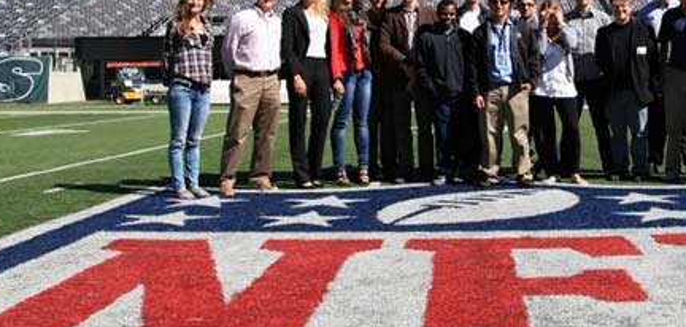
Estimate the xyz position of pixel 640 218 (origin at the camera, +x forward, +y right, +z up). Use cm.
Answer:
(546, 195, -36)

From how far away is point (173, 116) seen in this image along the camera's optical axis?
732 centimetres

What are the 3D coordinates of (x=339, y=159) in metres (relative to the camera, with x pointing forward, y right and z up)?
(7.91, -0.03, 0.04)

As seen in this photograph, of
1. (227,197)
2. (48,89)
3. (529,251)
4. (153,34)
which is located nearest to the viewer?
(529,251)

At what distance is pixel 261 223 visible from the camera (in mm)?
5852

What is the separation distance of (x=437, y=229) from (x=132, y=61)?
103 feet

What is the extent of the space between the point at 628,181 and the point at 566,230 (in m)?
2.74

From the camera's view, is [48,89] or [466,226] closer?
[466,226]

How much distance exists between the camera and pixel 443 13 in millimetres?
7801

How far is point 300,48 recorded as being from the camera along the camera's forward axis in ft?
25.2

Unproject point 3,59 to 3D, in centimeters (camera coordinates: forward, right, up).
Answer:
(3080, -1119, 350)

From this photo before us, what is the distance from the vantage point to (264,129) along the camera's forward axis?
7.83 metres

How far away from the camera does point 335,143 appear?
8038mm

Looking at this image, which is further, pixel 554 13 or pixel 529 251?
pixel 554 13

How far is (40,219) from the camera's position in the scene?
6.29 metres

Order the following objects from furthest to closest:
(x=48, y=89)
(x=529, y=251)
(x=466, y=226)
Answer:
(x=48, y=89) → (x=466, y=226) → (x=529, y=251)

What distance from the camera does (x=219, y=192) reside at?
293 inches

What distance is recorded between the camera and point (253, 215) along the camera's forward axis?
6.21m

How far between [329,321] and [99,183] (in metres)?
5.47

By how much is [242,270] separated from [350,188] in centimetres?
332

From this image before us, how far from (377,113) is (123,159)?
158 inches

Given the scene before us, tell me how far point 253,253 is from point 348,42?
337cm

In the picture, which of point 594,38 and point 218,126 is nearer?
point 594,38
